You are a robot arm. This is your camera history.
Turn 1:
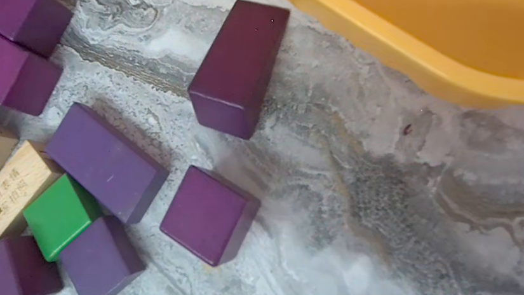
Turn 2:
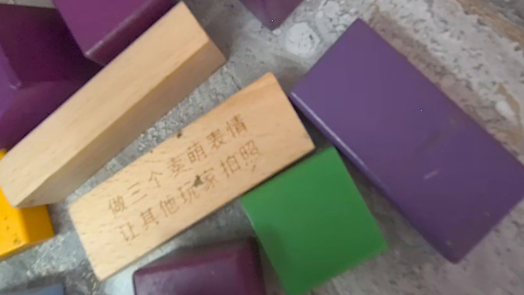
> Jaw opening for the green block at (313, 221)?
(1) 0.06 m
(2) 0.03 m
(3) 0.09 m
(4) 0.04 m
2
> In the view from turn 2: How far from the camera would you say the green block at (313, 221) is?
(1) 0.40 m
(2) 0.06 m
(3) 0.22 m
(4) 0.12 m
4
